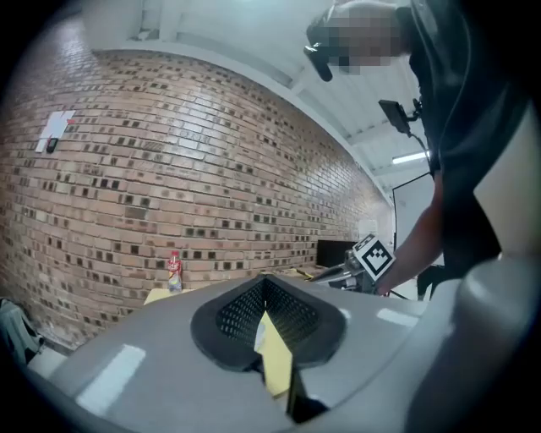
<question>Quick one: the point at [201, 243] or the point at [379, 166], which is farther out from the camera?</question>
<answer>the point at [379, 166]</answer>
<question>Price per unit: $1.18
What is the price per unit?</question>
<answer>$1.18 per unit</answer>
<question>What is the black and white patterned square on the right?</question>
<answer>It is a square visual marker, like the printed tags that cameras track.</answer>
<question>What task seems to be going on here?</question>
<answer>The gripper seems to be holding or picking up something yellow, though the exact task isn't clear.</answer>
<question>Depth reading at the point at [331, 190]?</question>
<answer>approx. 1.337m</answer>
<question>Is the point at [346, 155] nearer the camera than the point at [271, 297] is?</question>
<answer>no</answer>
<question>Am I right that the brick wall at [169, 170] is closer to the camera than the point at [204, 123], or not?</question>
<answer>yes</answer>
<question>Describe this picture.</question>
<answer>A fisheye view from a gripper shows its black textured fingers near something yellow, with a brick wall behind and a person in dark clothing at the right.</answer>
